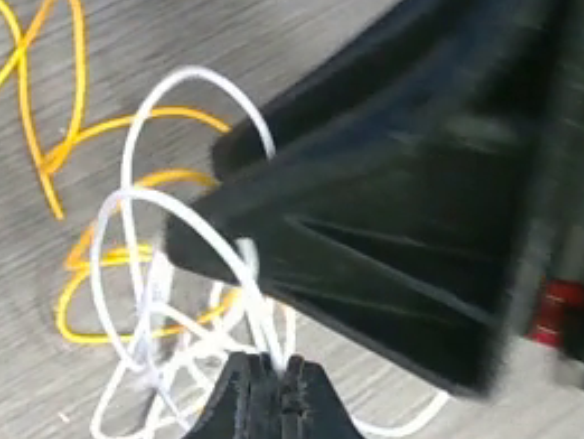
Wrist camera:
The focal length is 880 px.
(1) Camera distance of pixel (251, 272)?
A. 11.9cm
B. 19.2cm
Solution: B
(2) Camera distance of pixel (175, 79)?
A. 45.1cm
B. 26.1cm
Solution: B
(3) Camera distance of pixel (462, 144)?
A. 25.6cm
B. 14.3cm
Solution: B
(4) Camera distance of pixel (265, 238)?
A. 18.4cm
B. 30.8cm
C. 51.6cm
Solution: A
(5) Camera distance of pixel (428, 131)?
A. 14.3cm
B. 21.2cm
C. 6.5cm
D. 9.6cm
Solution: A
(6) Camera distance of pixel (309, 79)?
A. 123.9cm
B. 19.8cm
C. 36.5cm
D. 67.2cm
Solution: B
